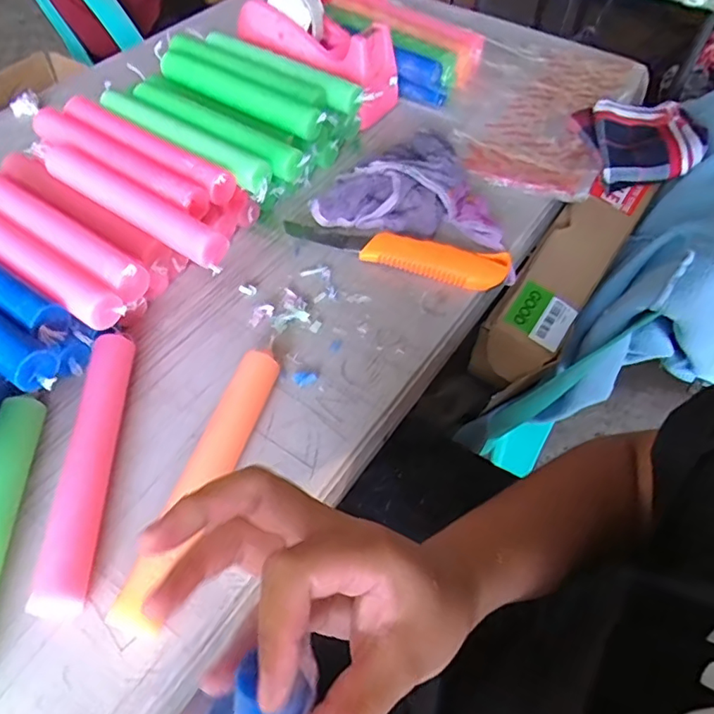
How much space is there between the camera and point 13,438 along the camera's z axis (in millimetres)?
376

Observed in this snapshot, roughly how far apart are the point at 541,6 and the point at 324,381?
190.2 centimetres

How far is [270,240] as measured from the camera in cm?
51.3

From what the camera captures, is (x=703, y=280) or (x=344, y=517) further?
(x=703, y=280)

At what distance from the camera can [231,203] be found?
49.3cm

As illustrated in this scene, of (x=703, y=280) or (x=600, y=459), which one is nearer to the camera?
(x=600, y=459)

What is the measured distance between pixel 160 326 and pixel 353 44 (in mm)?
348

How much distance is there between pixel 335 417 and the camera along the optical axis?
412 millimetres

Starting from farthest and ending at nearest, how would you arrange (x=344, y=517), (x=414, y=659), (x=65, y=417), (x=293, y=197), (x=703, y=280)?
(x=293, y=197)
(x=703, y=280)
(x=65, y=417)
(x=344, y=517)
(x=414, y=659)

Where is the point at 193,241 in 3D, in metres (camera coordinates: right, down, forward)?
(-0.121, -0.086, 0.413)

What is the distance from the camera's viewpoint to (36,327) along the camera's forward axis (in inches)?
14.45

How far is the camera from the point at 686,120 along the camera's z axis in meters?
0.58

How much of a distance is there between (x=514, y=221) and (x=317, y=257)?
0.749 ft

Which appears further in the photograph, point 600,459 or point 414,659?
point 600,459

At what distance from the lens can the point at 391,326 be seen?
45.9cm

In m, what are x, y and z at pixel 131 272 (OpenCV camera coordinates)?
(-0.158, -0.059, 0.388)

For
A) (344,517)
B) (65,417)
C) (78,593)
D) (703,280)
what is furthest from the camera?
(703,280)

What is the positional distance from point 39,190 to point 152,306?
14.7 centimetres

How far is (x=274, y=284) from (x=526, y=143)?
0.33 meters

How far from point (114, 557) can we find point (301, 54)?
0.52 metres

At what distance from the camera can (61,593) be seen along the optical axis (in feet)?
1.05

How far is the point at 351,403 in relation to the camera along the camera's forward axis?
419mm

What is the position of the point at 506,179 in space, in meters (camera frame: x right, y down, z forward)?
(0.150, -0.178, 0.557)
